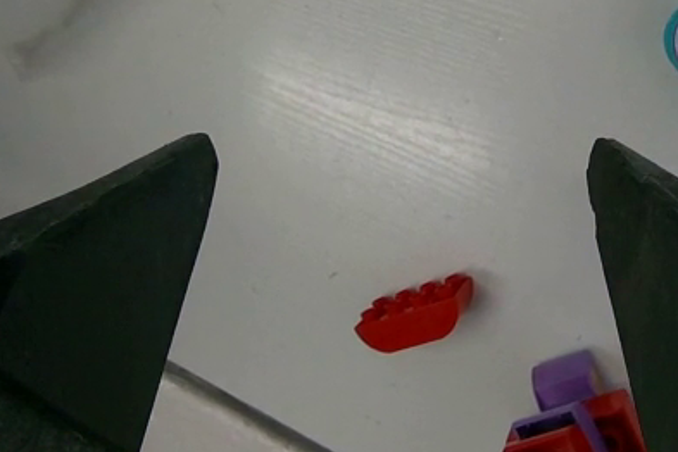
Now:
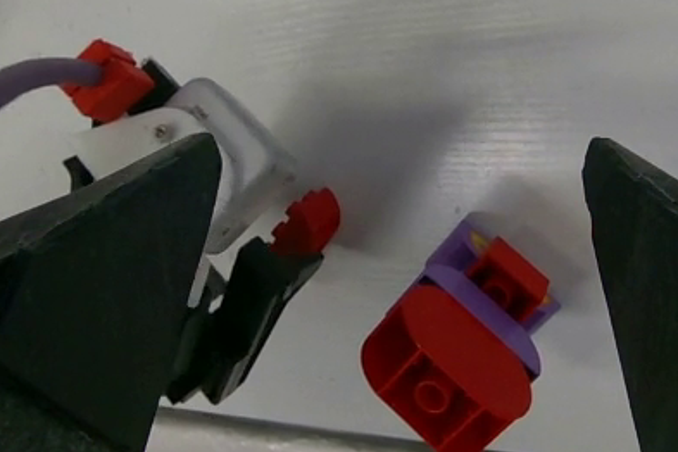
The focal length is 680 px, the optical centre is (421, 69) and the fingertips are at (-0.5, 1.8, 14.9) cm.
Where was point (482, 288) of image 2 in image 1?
[600, 434]
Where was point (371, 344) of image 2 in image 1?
out of view
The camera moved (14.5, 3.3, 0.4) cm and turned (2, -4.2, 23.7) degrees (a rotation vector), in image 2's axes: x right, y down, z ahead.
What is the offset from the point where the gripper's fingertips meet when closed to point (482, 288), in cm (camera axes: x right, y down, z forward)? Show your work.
Match in image 1: (600, 434)
Lens distortion: small
Corrected for the turn = (600, 434) rotated by (-2, 4.2, -23.7) degrees = (801, 357)
Parallax in x = 801 - 482 = 319 px
Pixels from centre = 801 - 421 = 380 px
Depth = (focal length * move right - pixels from centre * move ahead) / parallax = (680 * 14.5 - 380 * 0.4) / 319 = (9860 - 152) / 319 = 9708 / 319 = 30.4 cm
Right of the camera = (x - centre x) * depth / focal length = (482 - 421) * 30.4 / 680 = 2.7 cm
Down from the camera = (y - centre y) * depth / focal length = (288 - 69) * 30.4 / 680 = 9.8 cm
Offset = (right, down, depth) - fingertips = (2.7, 9.8, 30.4) - (-0.5, 1.8, 14.9) = (3.2, 8.0, 15.5) cm
Between the fingers? no
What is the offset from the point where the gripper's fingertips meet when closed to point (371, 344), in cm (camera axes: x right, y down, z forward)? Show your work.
Match in image 1: out of view, so can't triangulate
Depth by eye ~ 27.2 cm
Right of the camera = (x - centre x) * depth / focal length = (371 - 421) * 27.2 / 680 = -2.0 cm
Down from the camera = (y - centre y) * depth / focal length = (344 - 69) * 27.2 / 680 = 11.0 cm
Offset = (right, down, depth) - fingertips = (-2.0, 11.0, 27.2) - (-0.5, 1.8, 14.9) = (-1.5, 9.2, 12.3) cm
Between the fingers? no
